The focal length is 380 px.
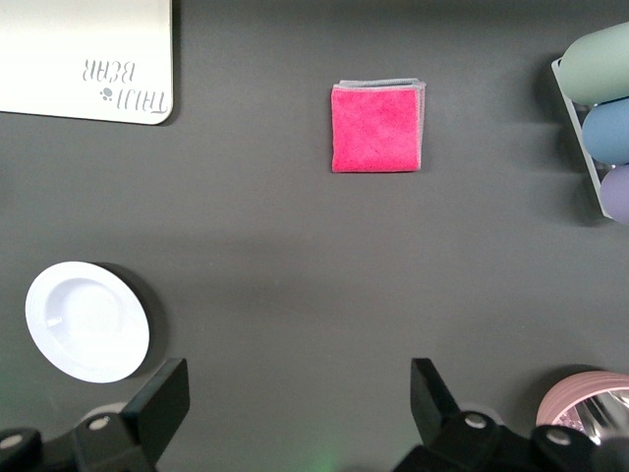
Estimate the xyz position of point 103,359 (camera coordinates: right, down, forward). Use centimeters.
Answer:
(-37.2, 21.2, 65.5)

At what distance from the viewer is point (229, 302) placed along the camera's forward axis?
620 mm

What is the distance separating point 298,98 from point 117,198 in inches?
12.88

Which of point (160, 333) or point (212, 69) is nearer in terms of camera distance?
point (212, 69)

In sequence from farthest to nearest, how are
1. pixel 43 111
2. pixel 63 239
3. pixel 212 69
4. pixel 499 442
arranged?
pixel 63 239
pixel 43 111
pixel 212 69
pixel 499 442

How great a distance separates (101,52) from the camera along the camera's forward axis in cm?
54.8

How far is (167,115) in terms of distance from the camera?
1.826 feet

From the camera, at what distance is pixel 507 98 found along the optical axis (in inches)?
19.64

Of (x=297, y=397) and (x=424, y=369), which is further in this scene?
(x=297, y=397)

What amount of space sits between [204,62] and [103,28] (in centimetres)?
15.6

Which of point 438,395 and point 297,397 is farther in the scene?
point 297,397

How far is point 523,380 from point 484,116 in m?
0.406

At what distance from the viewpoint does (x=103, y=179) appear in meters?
0.597

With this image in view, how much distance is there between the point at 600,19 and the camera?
46.6 centimetres

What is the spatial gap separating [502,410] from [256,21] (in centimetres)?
69.4

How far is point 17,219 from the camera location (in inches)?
24.95

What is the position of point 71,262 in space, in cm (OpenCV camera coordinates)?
(-41.9, 4.2, 64.0)

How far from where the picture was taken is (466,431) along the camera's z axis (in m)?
0.100

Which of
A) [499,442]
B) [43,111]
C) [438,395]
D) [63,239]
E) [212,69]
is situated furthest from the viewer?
[63,239]

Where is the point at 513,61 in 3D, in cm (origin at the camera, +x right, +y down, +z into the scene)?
(25.3, -22.7, 48.8)

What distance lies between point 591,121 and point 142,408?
0.533 metres

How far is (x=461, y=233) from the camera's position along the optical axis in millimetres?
548

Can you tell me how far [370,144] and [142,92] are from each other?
1.122 ft
